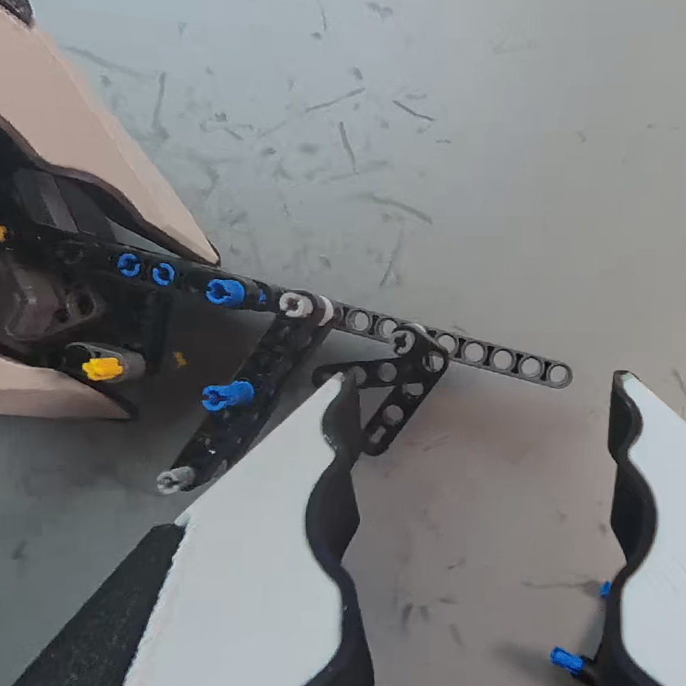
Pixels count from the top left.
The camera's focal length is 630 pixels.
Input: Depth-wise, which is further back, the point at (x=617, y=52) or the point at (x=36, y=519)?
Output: Of the pair the point at (x=617, y=52) and the point at (x=36, y=519), the one farther out is the point at (x=617, y=52).
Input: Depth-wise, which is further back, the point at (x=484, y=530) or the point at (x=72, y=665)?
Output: Of the pair the point at (x=484, y=530) and the point at (x=72, y=665), the one farther out is the point at (x=484, y=530).
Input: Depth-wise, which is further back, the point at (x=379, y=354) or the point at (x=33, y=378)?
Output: Of the pair the point at (x=379, y=354) and the point at (x=33, y=378), the one farther out is the point at (x=379, y=354).
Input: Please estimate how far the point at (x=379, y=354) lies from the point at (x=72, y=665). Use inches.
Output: The distance separating the point at (x=379, y=354) and the point at (x=72, y=665) is roughly 5.2 inches.
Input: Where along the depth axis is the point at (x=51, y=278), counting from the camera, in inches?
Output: The depth of the point at (x=51, y=278) is 6.9 inches.
